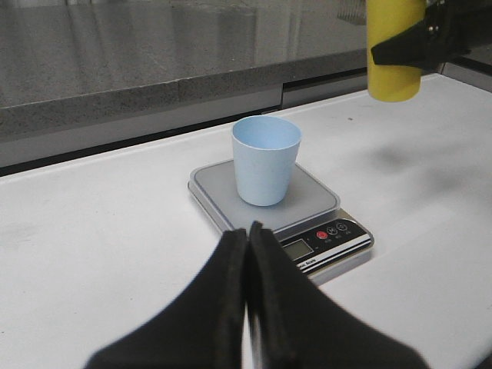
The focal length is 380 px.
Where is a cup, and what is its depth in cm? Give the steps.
Pixel: (265, 140)
Endpoints: (266, 115), (266, 205)
Apparent size = 205 − 115 = 90 px
Actual size ≈ 10.3 cm
Depth = focal length × actual size / apparent size = 380 × 10.3 / 90 = 43.5 cm
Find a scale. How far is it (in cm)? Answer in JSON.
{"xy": [321, 238], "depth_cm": 41.1}
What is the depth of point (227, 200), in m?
0.436
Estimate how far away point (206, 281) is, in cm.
8.7
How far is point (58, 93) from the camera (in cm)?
52.0
